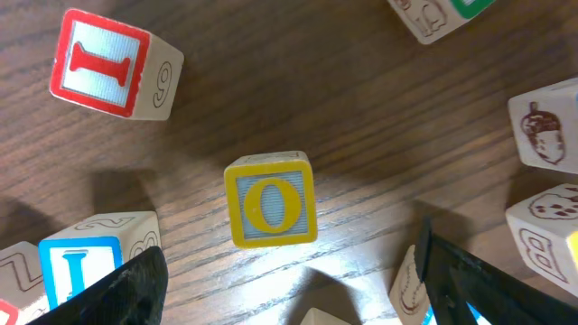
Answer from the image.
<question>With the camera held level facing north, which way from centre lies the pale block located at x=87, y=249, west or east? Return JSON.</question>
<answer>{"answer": "west"}</answer>
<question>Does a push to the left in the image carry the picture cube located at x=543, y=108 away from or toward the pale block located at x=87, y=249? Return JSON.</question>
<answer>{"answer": "toward"}</answer>
